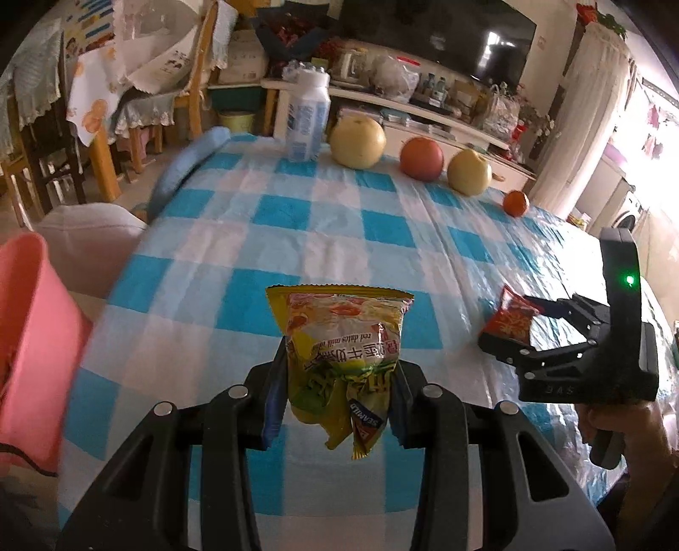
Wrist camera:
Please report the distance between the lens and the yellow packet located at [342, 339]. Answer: Close to 3.7in.
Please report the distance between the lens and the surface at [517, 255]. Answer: Close to 11.9in.
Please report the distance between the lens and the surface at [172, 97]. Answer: Close to 31.7in.
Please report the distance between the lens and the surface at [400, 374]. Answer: Close to 3.4in.
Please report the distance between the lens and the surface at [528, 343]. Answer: Close to 6.2in.
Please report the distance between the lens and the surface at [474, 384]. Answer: Close to 6.4in.
